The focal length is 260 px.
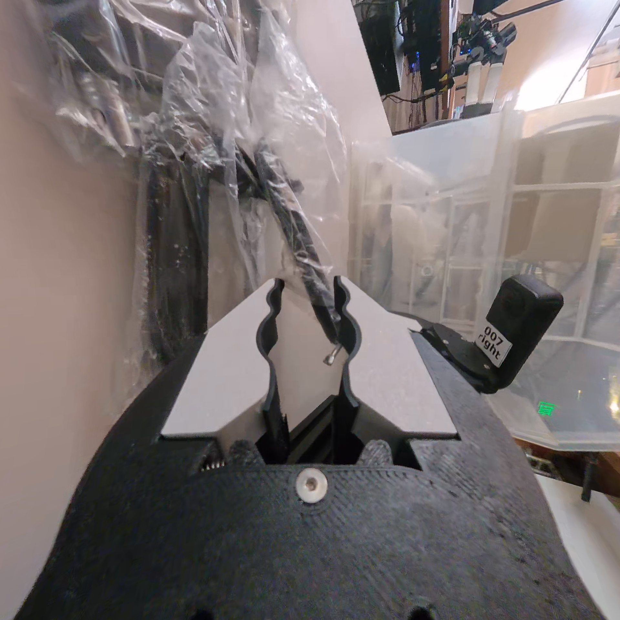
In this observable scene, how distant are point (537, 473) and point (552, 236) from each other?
6.089 metres

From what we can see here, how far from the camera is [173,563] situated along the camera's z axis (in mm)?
41

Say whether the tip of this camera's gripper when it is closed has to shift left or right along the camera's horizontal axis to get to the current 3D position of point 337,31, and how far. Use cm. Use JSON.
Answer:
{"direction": "right", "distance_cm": 2.9}

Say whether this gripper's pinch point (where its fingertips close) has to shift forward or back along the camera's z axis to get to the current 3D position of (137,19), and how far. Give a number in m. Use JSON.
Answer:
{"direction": "back", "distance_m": 0.060}

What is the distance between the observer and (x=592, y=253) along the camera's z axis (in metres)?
0.266

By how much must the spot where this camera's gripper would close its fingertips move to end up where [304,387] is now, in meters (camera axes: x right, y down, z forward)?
(-0.007, 0.101, 0.136)

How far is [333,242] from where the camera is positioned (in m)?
0.316

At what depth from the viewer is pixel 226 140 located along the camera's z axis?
108 millimetres

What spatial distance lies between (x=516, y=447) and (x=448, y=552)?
3.2 centimetres

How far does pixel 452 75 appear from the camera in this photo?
4.342 ft

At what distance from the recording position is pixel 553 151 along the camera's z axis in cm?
26.9

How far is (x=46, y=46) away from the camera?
0.084 m

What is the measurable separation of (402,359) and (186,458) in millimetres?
65

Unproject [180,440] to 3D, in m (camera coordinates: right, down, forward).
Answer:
(-0.031, 0.031, 0.062)

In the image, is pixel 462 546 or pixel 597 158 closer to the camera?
pixel 462 546

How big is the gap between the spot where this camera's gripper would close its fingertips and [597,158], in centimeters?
32.9

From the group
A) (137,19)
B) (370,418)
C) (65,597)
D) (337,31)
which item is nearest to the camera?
(65,597)

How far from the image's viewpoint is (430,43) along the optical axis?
1.223 meters

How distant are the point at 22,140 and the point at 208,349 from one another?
0.089 metres

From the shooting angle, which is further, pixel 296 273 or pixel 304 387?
pixel 304 387

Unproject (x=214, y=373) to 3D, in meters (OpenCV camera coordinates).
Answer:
(-0.029, 0.019, 0.079)

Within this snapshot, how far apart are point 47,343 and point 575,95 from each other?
812.0 centimetres

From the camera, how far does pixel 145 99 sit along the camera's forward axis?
101 millimetres

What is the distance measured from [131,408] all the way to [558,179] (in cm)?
40.0

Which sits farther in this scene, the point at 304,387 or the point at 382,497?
the point at 304,387

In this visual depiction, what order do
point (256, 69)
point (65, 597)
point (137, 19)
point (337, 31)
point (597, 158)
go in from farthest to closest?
point (337, 31), point (597, 158), point (256, 69), point (137, 19), point (65, 597)

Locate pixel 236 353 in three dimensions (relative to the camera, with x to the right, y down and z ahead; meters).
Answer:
(-0.025, 0.015, 0.086)
